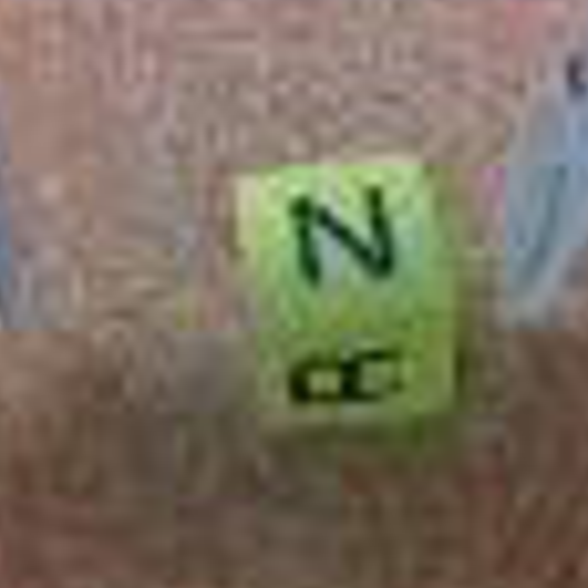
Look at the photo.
- Estimate the true distance between pixel <448, 5> and pixel <190, 5>. Answer in millimeters. Return JSON.
- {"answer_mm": 63}
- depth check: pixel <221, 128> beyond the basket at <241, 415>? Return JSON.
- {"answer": null}
